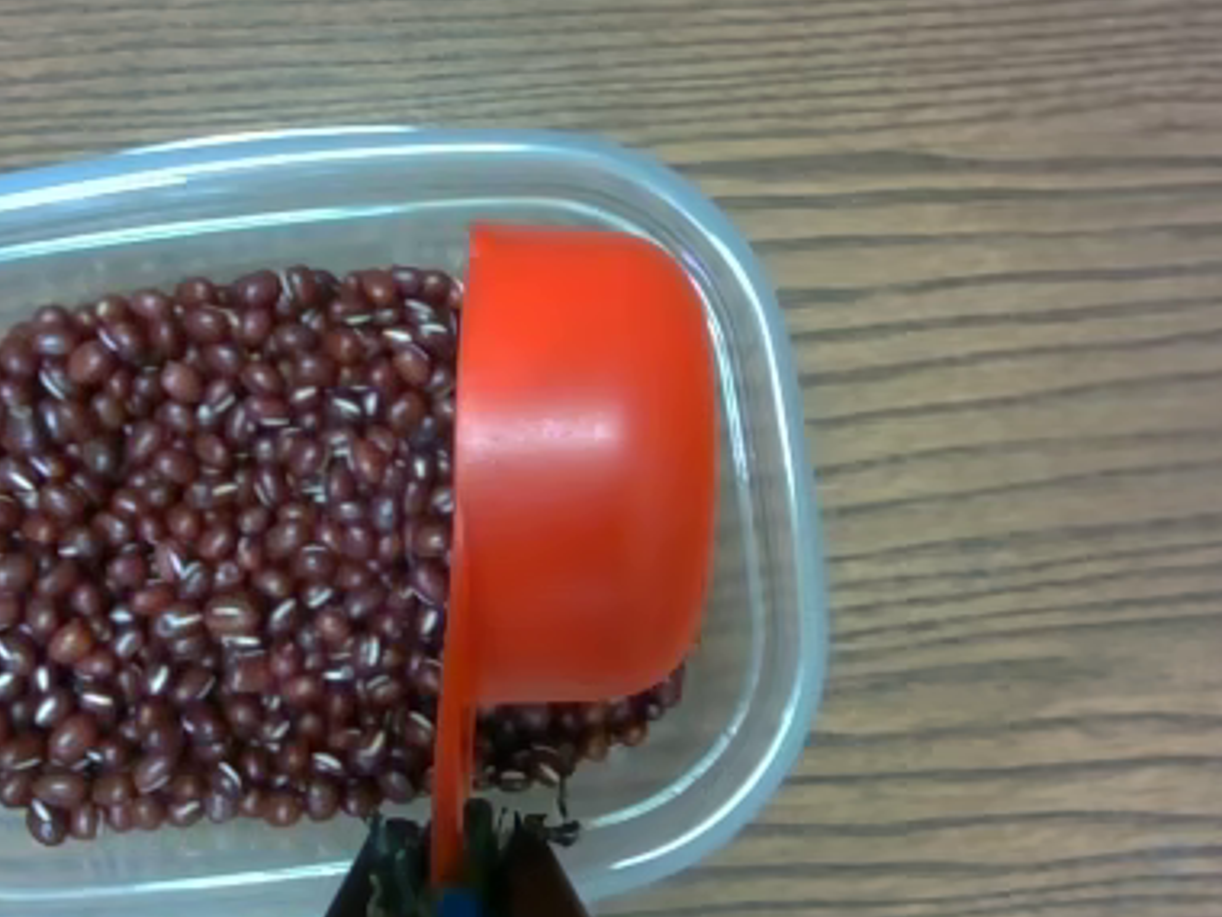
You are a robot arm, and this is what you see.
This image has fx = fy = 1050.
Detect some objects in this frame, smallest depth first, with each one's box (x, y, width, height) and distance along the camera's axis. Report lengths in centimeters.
dark red bean: [32, 772, 58, 39]; 16.9 cm
dark red bean: [48, 711, 52, 55]; 16.9 cm
dark red bean: [68, 341, 48, 45]; 17.0 cm
dark red bean: [129, 753, 48, 39]; 17.2 cm
dark red bean: [203, 592, 57, 48]; 17.2 cm
dark red bean: [161, 360, 45, 45]; 17.3 cm
dark red bean: [180, 306, 52, 41]; 17.4 cm

